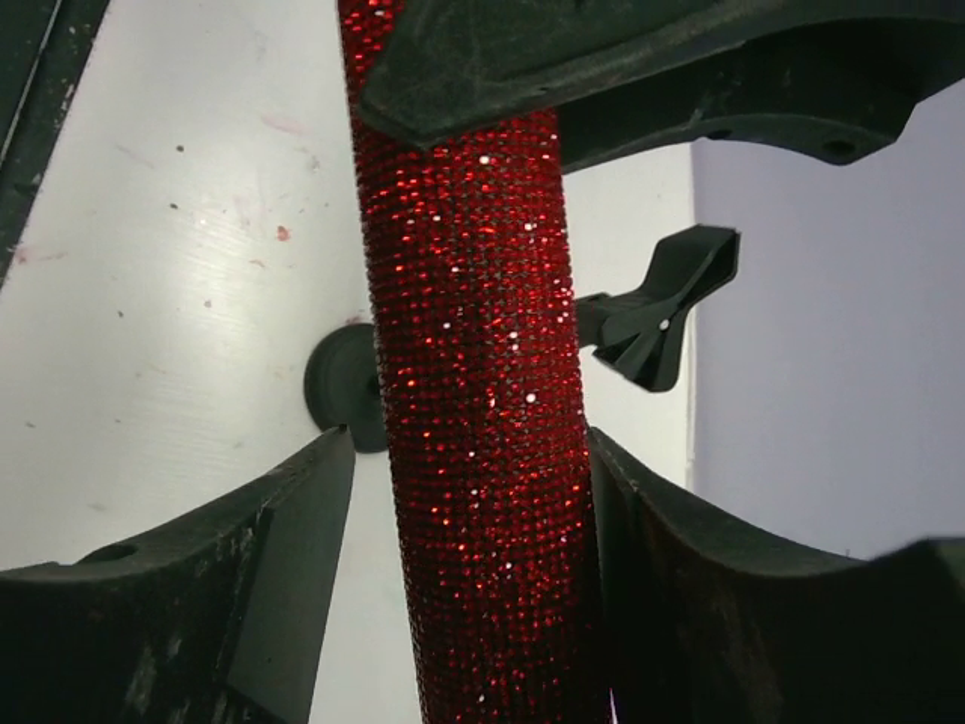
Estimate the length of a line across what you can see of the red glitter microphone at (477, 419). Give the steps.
Physical span ≈ 3.5 cm
Opposite edges: (387, 428), (582, 409)
Span in pixels = √((582 - 387)² + (428 - 409)²) = 196 px
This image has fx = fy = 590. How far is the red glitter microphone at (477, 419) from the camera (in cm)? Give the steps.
Depth = focal length · physical span / span in pixels = 590 · 3.5 / 196 = 10.5 cm
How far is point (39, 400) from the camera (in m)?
0.369
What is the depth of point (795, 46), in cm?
13.6
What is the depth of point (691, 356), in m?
0.802
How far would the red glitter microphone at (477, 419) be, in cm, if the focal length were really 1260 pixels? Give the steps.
Depth = focal length · physical span / span in pixels = 1260 · 3.5 / 196 = 22.5 cm
